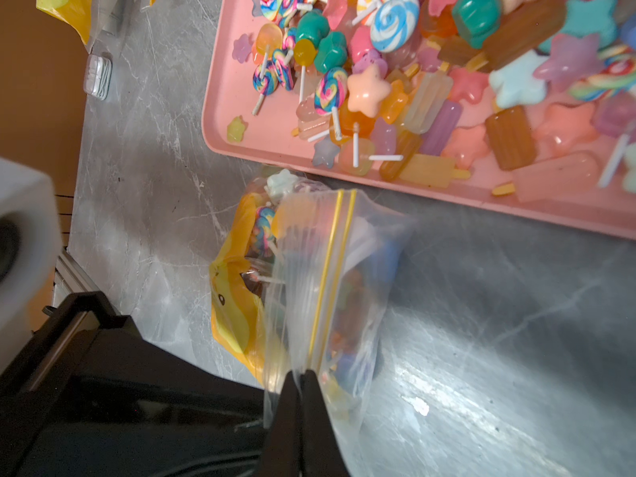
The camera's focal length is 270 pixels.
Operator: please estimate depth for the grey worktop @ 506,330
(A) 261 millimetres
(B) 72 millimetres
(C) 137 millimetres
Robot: (C) 137 millimetres
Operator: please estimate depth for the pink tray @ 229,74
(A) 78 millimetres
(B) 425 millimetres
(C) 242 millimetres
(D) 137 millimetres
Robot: (C) 242 millimetres
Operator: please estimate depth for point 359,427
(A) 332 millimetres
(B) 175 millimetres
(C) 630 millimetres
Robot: (B) 175 millimetres
